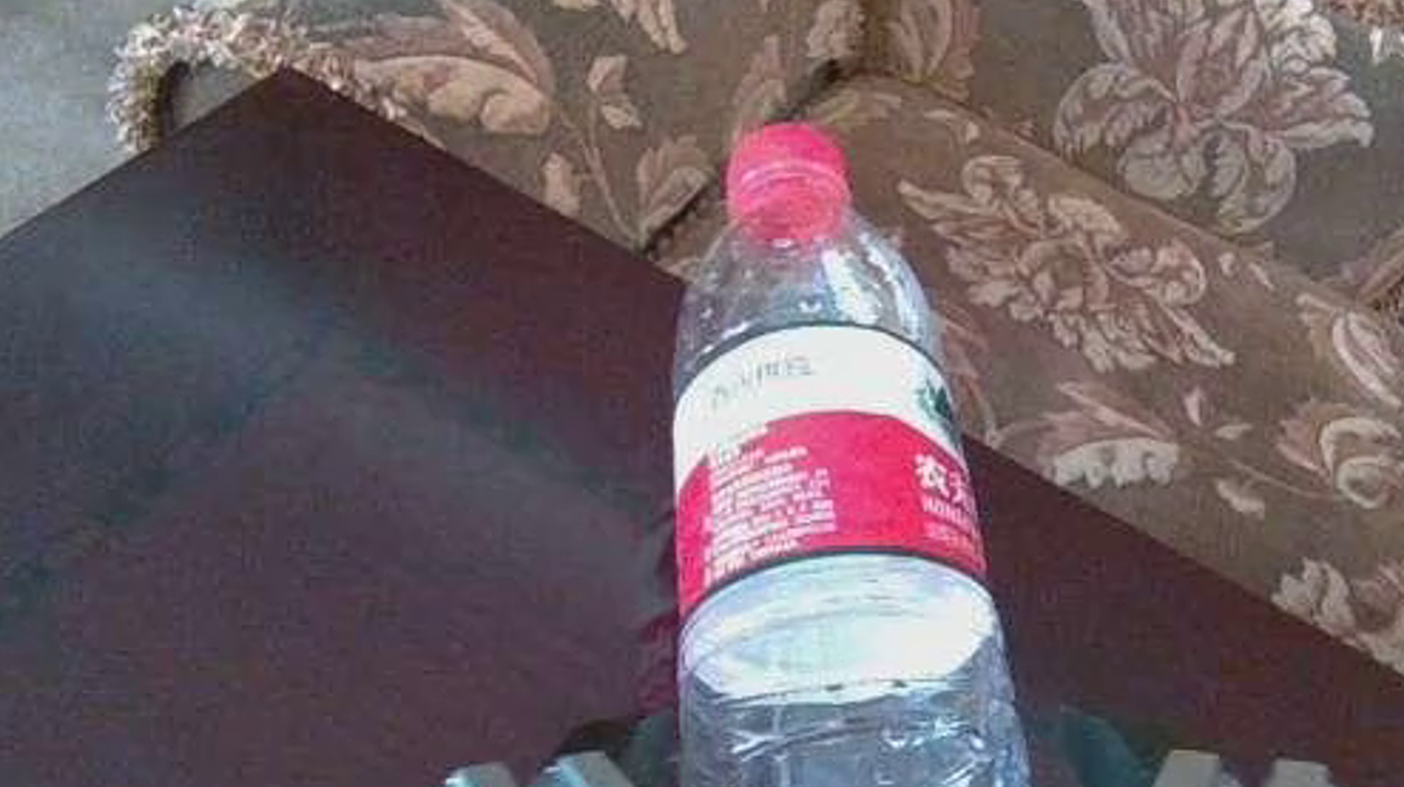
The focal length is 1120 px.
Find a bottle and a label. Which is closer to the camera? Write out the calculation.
Bottle: pixel (845, 686), depth: about 19.4 cm
Label: pixel (814, 438), depth: about 21.9 cm
Depths: 19.4 < 21.9
Answer: bottle
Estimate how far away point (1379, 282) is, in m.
1.140
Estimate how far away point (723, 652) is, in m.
0.201
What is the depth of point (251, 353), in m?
0.265
